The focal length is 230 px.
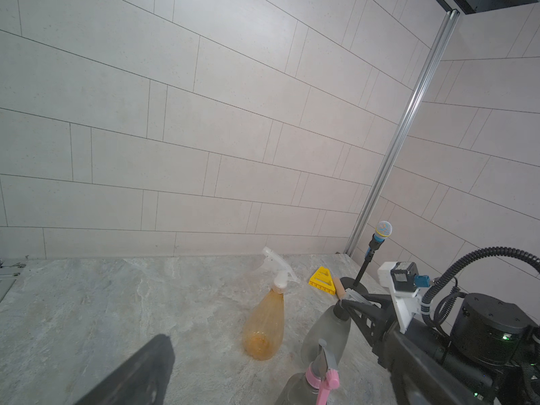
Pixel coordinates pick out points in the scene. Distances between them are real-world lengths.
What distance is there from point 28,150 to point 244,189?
1.666ft

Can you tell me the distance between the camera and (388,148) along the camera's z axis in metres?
0.920

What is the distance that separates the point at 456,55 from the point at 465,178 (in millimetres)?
411

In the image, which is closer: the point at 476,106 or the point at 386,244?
the point at 476,106

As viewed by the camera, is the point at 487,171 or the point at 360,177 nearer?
the point at 487,171

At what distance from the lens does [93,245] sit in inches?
25.21

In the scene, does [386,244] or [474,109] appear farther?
[386,244]

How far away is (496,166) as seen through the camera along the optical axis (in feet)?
2.137

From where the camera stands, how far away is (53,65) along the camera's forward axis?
502 mm

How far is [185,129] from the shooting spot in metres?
0.630

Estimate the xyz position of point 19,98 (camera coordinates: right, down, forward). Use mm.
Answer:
(-515, -202, 500)

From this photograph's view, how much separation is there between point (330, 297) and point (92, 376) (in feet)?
1.974

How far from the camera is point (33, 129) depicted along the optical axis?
0.525 m

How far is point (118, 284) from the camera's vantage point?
55.7 cm

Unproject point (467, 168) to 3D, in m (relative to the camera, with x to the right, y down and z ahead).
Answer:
(0.645, -0.104, 0.714)

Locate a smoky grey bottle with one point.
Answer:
(326, 333)

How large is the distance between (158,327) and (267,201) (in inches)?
18.26

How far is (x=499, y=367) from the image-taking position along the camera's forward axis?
234 millimetres
